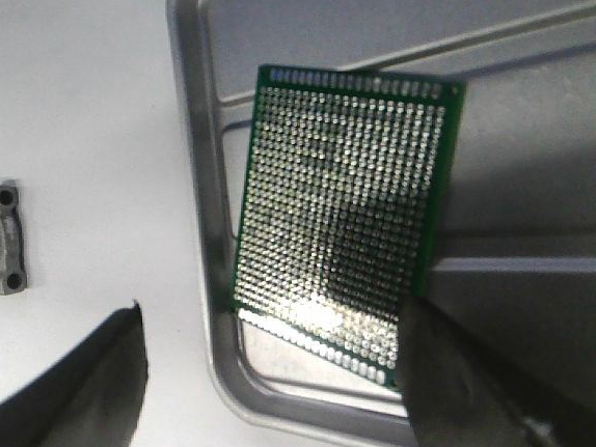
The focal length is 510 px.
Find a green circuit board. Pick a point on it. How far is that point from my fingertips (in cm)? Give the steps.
Where the fingertips would meet: pixel (273, 342), depth ≈ 11.7 cm
Green circuit board: pixel (350, 159), depth ≈ 13.5 cm
Forward = object depth - fingertip depth = 13.5 - 11.7 = 1.8 cm
Right of the fingertips ≈ 2.1 cm
Down from the fingertips ≈ -4.3 cm
Total distance = sqrt(forward^2 + right^2 + down^2) = sqrt(1.8^2 + 2.1^2 + (-4.3)^2) = 5.1 cm
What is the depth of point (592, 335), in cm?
10.6
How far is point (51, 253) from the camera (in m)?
0.236
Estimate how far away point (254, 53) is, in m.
0.153
